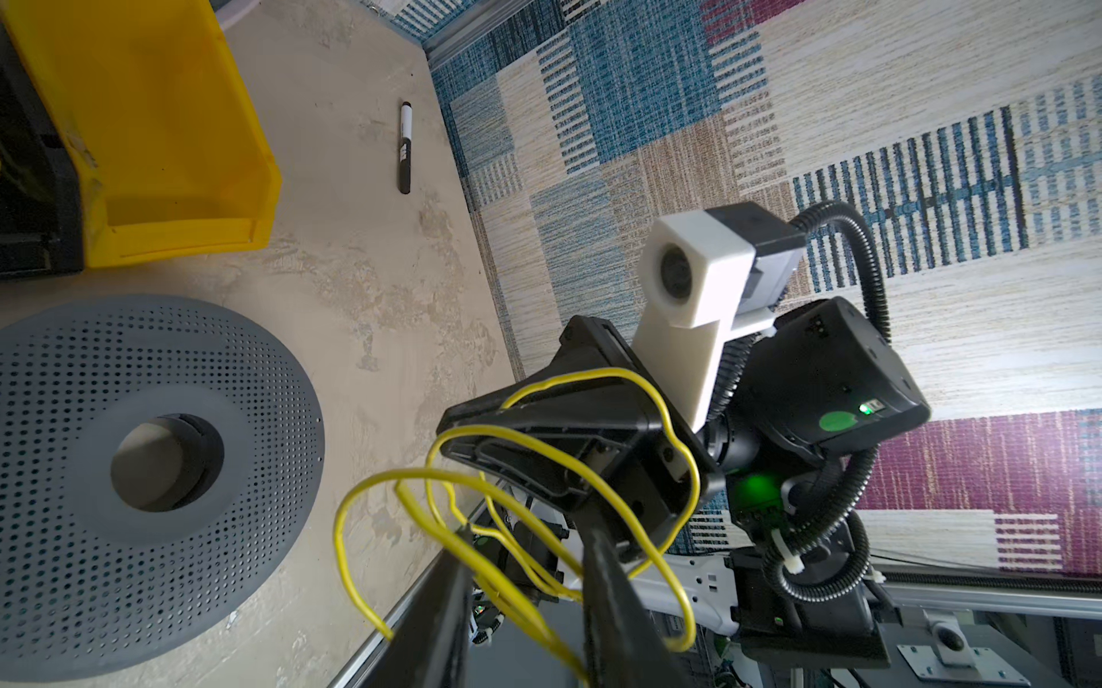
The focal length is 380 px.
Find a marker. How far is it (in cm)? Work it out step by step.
Position in the image: (407, 108)
Opposite edges: (404, 194), (405, 102)
Size in the image = sqrt((405 - 404)^2 + (194 - 102)^2) = 92 px
Actual size ≈ 14.3 cm
Depth = focal length * actual size / size in the image = 380 * 14.3 / 92 = 59.1 cm
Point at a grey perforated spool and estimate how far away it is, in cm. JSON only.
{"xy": [120, 579], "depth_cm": 21.2}
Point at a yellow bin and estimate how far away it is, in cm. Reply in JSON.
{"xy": [132, 70], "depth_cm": 31.2}
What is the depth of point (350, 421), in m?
0.426
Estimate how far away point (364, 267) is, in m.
0.483
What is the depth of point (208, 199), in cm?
34.2
